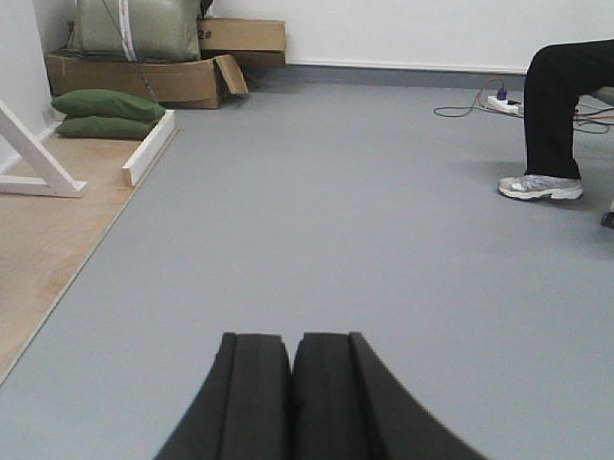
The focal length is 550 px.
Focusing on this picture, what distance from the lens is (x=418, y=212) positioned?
2.045 metres

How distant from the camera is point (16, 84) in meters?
2.229

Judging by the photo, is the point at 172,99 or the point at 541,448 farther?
the point at 172,99

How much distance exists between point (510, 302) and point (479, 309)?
104 mm

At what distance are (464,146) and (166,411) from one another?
189.4 cm

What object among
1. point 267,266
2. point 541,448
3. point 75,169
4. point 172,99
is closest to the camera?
point 541,448

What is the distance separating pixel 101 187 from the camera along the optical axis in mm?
2072

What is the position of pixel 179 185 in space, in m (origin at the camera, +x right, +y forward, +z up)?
(-0.500, 2.155, 0.176)

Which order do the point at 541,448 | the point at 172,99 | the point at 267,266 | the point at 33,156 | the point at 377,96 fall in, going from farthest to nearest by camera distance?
the point at 377,96 > the point at 172,99 > the point at 33,156 > the point at 267,266 > the point at 541,448

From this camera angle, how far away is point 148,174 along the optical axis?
7.274 ft

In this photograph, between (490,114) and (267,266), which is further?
(490,114)

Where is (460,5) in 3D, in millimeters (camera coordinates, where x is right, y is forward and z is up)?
(846, 3081, 1243)

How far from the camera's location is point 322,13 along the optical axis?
3.153 meters

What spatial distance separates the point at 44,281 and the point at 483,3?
2670mm

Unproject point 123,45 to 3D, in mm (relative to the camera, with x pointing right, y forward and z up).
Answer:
(-900, 2687, 908)

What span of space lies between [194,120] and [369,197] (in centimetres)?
110.6

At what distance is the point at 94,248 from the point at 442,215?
1.213 metres

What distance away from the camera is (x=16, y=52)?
221.2 centimetres

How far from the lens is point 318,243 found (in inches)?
72.44

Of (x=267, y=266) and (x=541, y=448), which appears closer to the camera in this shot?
(x=541, y=448)

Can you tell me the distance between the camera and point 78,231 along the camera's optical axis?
1.803 metres

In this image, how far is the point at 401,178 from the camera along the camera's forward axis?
228.2 centimetres
